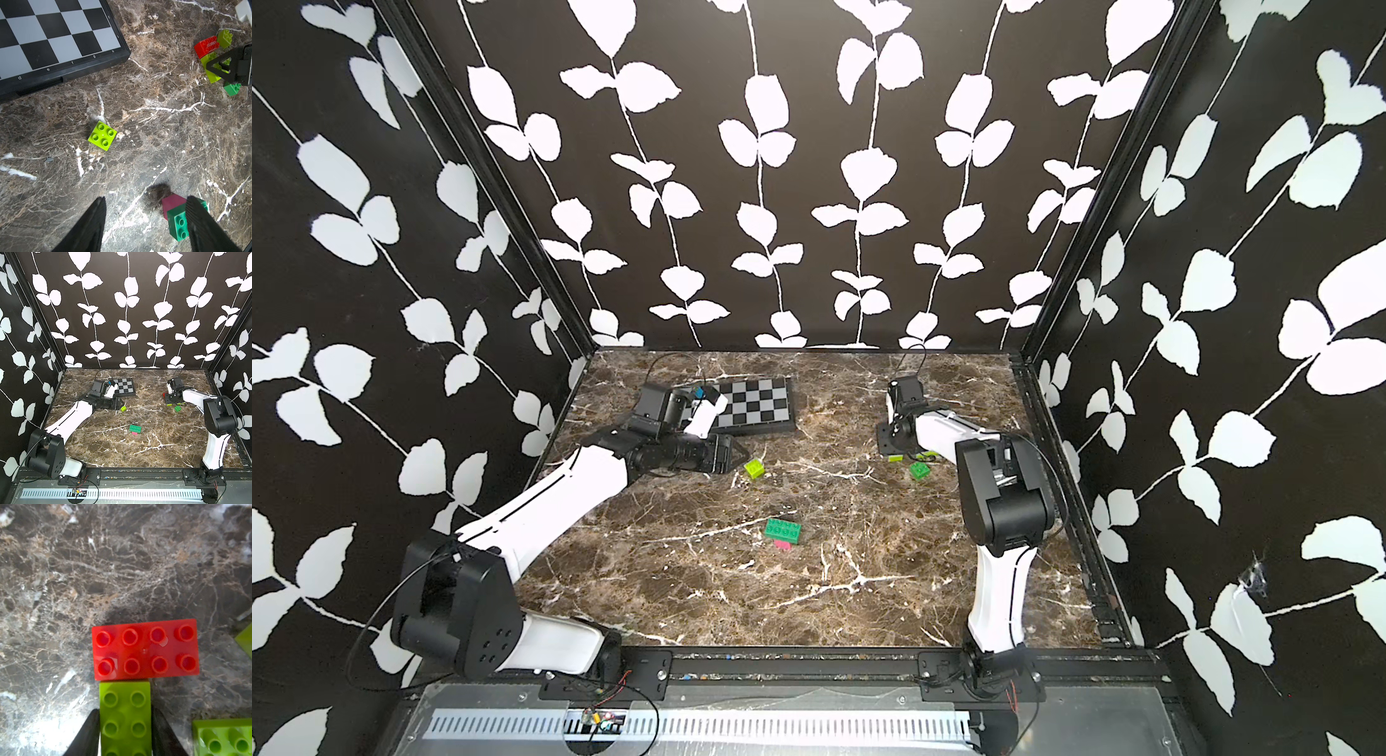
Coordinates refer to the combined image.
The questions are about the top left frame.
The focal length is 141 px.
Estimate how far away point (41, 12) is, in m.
0.186
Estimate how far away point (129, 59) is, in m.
0.267
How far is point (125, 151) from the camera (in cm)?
23.9
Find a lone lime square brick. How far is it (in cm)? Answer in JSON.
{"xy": [102, 136], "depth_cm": 20.8}
